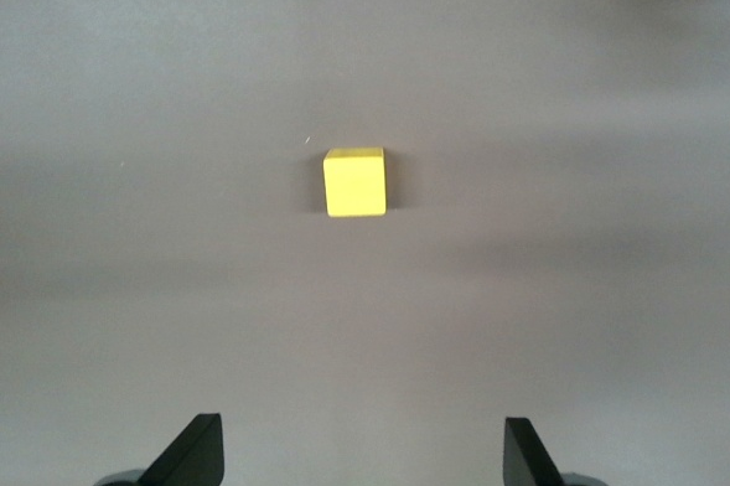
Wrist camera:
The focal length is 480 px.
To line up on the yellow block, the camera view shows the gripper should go up.
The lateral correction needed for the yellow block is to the left.
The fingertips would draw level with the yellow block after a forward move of 245 millimetres.
